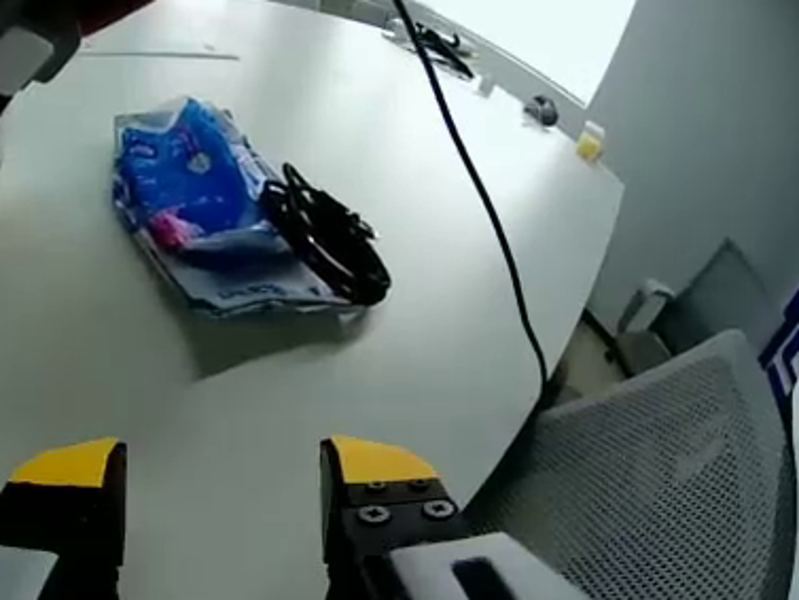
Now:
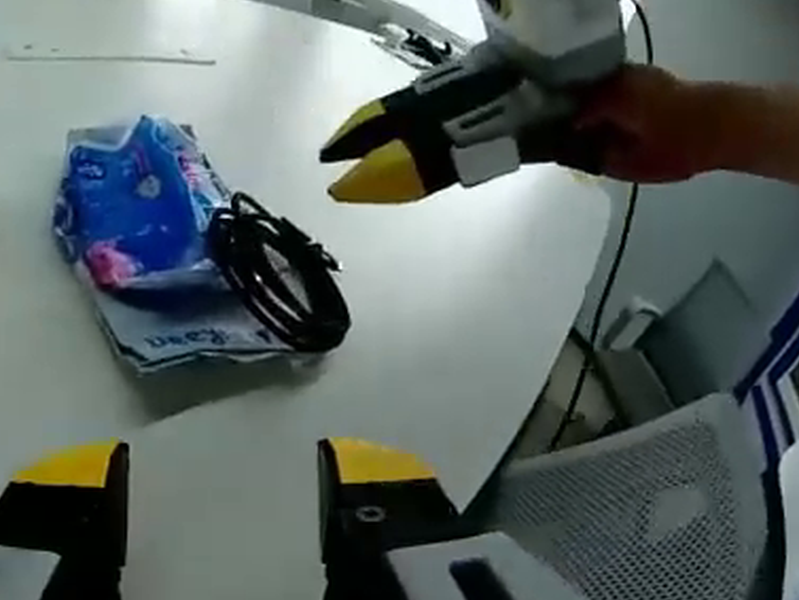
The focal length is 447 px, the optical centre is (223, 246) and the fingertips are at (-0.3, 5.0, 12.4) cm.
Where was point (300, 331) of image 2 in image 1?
[351, 284]
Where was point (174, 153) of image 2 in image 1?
[221, 133]
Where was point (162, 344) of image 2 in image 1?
[230, 296]
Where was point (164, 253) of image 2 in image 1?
[222, 218]
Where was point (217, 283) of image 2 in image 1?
[274, 243]
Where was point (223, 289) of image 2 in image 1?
[280, 249]
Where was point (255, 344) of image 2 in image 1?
[311, 297]
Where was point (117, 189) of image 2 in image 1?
[169, 166]
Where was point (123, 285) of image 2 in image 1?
[188, 246]
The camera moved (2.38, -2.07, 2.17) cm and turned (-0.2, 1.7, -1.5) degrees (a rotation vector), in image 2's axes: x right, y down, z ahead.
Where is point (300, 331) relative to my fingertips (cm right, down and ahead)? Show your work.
Same point in image 1: (351, 284)
Lens distortion: small
Corrected for the turn = (351, 284) rotated by (0.2, -1.7, 1.5) degrees = (336, 285)
Parallax in y = 285 - 331 = -46 px
Pixels from centre = 285 - 246 = 39 px
Depth = (focal length × move down - pixels from centre × move ahead) / parallax = (447 × (-2.07) - 39 × 2.17) / (-46) = (-925.29 - 84.63) / (-46) = -1009.92 / (-46) = 22.0 cm
Right of the camera = (x - centre x) × depth / focal length = (300 - 223) × 22.0 / 447 = 3.8 cm
Down from the camera = (y - centre y) × depth / focal length = (331 - 246) × 22.0 / 447 = 4.2 cm
Offset = (right, down, depth) - fingertips = (3.8, 4.2, 22.0) - (-0.3, 5.0, 12.4) = (4.1, -0.8, 9.6) cm
Would the fingertips close on that exact spot? no
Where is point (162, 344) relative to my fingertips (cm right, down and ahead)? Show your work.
Same point in image 1: (230, 296)
Lens distortion: small
Corrected for the turn = (230, 296) rotated by (0.2, -1.7, 1.5) degrees = (215, 294)
Parallax in x = 215 - 162 = 53 px
Pixels from centre = 215 - 223 = -8 px
Depth = (focal length × move right - pixels from centre × move ahead) / parallax = (447 × 2.38 - (-8) × 2.17) / 53 = (1063.86 - (-17.36)) / 53 = 1081.22 / 53 = 20.4 cm
Right of the camera ≈ -2.9 cm
Down from the camera ≈ 4.6 cm
Offset = (right, down, depth) - fingertips = (-2.9, 4.6, 20.4) - (-0.3, 5.0, 12.4) = (-2.6, -0.4, 8.0) cm
Would the fingertips close on that exact spot? no
